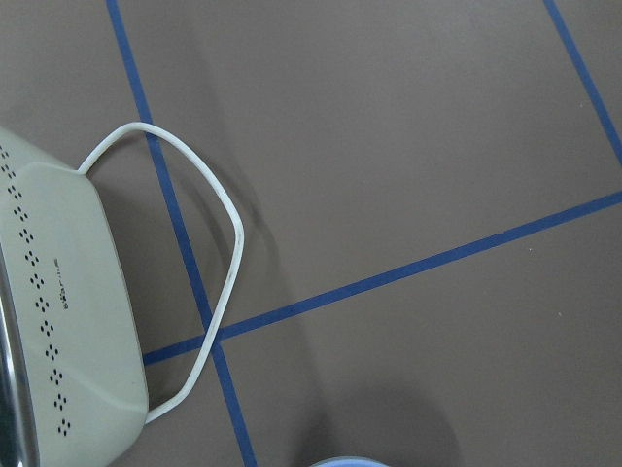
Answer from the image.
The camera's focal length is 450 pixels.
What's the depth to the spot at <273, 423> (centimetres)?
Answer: 37.7 centimetres or so.
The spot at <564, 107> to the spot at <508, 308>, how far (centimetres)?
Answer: 19.5 centimetres
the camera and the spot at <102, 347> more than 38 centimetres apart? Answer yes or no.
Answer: no
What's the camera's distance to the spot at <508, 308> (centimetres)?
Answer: 39.1 centimetres.
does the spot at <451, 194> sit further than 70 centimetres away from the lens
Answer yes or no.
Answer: no
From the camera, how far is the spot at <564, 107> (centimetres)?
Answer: Looks like 41.8 centimetres.
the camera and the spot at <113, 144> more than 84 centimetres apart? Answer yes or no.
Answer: no
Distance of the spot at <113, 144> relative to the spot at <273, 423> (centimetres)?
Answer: My estimate is 28.6 centimetres.
